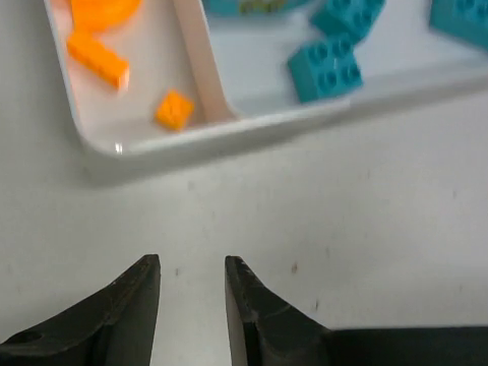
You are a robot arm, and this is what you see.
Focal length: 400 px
[request] Would someone who claims the white tray near x=162, y=57 lies right of the image centre be mistaken?
[reply] Yes
[request] Would the white tray near x=162, y=57 have to move rightward in the picture to reach its centre?
[reply] Yes
